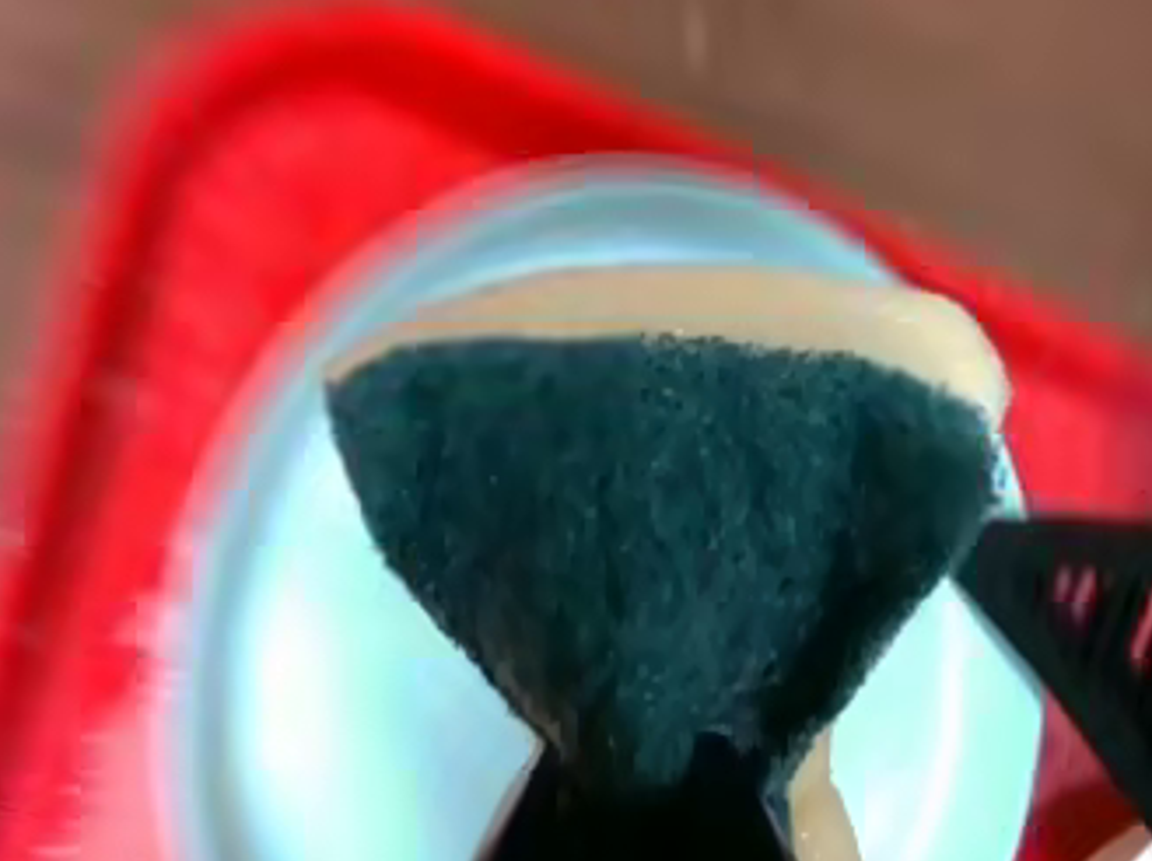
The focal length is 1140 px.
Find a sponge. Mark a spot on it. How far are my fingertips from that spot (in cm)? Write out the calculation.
Where the fingertips would meet: pixel (631, 798), depth ≈ 9.5 cm
Sponge: pixel (677, 512), depth ≈ 7.9 cm
Ahead = object depth - fingertip depth = 7.9 - 9.5 = -1.6 cm
Right of the fingertips ≈ 0.3 cm
Down from the fingertips ≈ -2.6 cm
Total distance = sqrt(ahead^2 + right^2 + down^2) = sqrt((-1.6)^2 + 0.3^2 + (-2.6)^2) = 3.1 cm
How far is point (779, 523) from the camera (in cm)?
8.0
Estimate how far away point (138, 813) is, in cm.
18.9
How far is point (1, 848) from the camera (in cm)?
17.9
